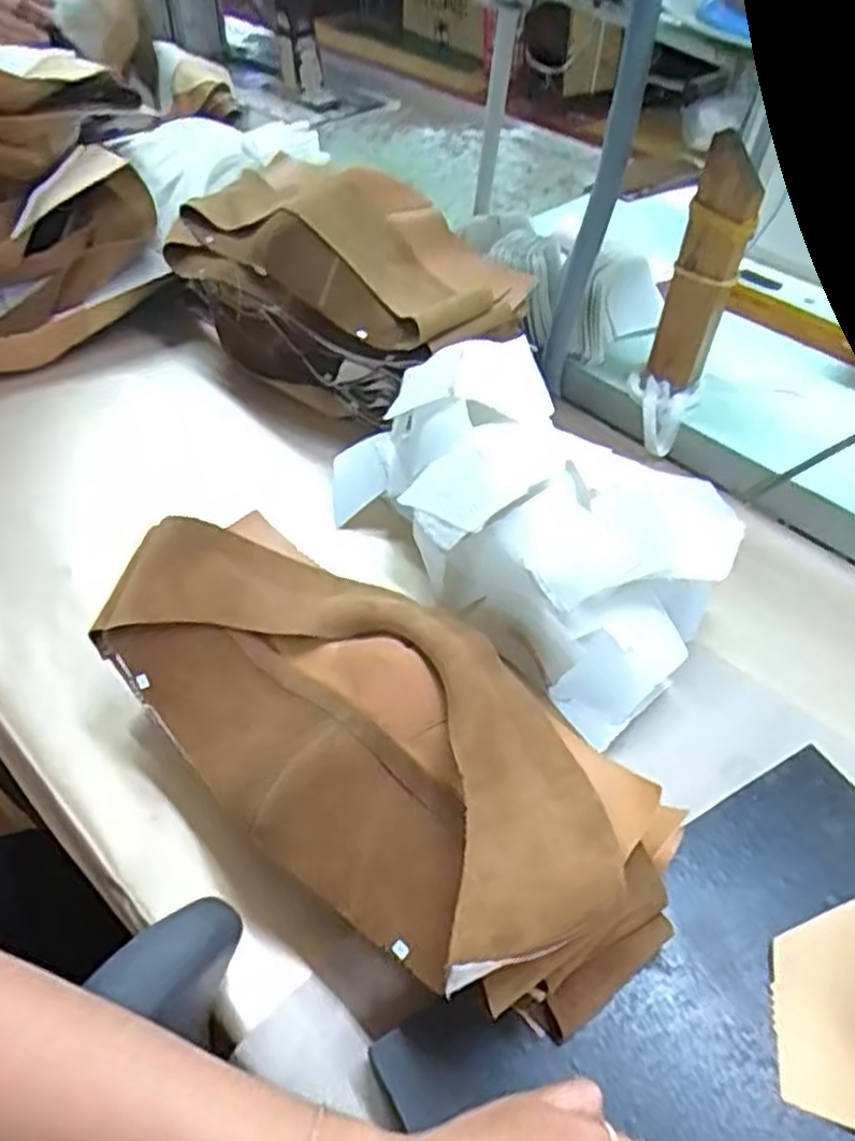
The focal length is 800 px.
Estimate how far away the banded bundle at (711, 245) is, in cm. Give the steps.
Opposite edges: (739, 135), (660, 383)
Physical size ≈ 20.3 cm
Size in pixels = √((739 - 660)² + (383 - 135)²) = 260 px
Depth = focal length × physical size / size in pixels = 800 × 20.3 / 260 = 62.5 cm
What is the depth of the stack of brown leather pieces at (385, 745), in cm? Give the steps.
Opposite edges: (141, 542), (647, 965)
Physical size ≈ 35.6 cm
Size in pixels = √((647 - 141)² + (965 - 542)²) = 660 px
Depth = focal length × physical size / size in pixels = 800 × 35.6 / 660 = 43.2 cm
